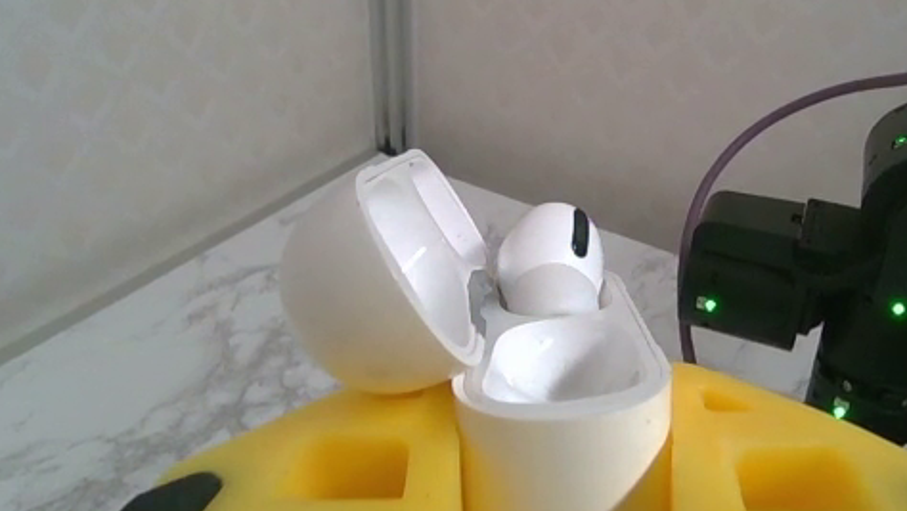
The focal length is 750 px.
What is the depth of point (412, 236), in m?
0.08
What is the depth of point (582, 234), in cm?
10.4
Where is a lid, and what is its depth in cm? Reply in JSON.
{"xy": [381, 259], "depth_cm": 6.2}
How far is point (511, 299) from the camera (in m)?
0.10
